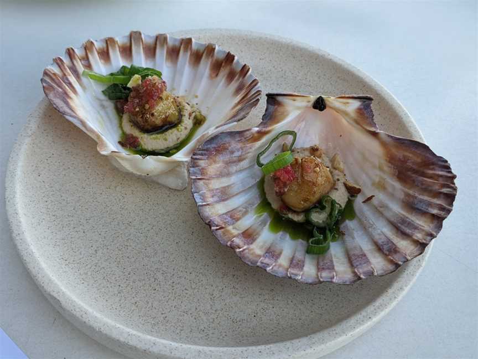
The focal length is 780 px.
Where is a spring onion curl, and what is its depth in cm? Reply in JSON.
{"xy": [278, 162], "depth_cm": 34.1}
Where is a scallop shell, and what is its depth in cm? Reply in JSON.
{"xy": [364, 162], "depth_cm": 35.4}
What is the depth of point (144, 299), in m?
0.327
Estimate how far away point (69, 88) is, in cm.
37.3
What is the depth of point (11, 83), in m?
0.428
